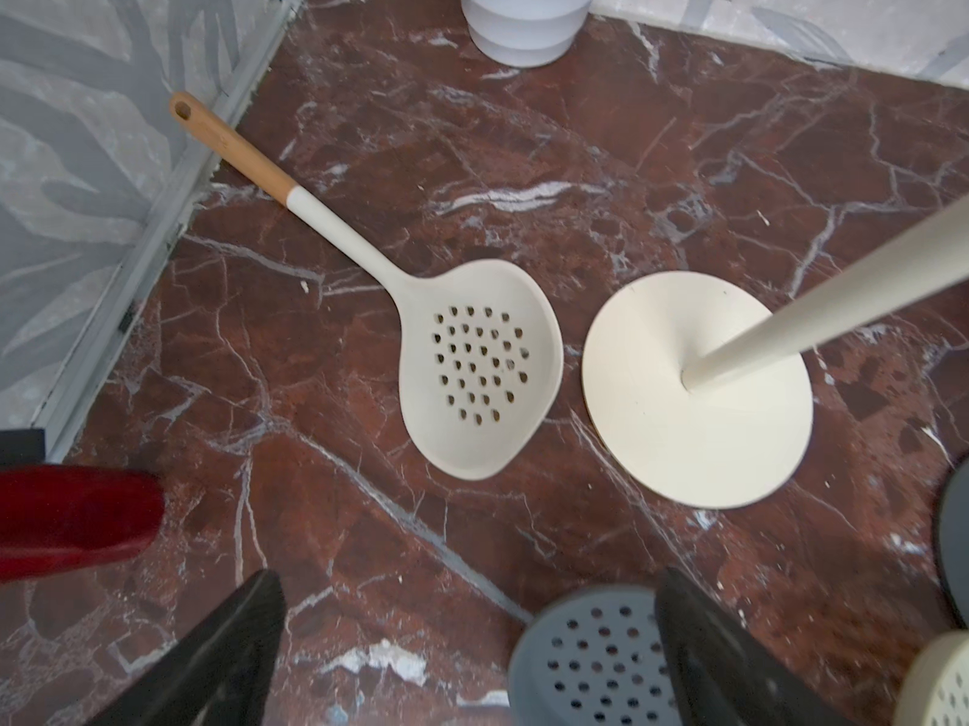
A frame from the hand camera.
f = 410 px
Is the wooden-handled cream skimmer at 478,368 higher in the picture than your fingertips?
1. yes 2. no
1. yes
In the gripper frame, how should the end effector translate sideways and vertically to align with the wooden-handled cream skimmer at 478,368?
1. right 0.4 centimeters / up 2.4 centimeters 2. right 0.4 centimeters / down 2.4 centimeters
2. right 0.4 centimeters / down 2.4 centimeters
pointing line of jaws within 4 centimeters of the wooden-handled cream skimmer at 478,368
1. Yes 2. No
1. Yes
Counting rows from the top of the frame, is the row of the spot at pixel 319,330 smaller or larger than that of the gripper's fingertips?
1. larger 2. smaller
2. smaller
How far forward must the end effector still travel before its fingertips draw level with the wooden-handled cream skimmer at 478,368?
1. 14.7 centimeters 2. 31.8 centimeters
1. 14.7 centimeters
